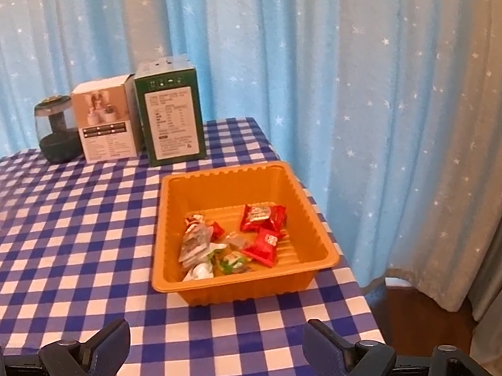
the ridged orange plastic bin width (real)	8.4 in
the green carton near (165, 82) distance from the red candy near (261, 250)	15.6 in
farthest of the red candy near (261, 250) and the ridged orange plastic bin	The ridged orange plastic bin
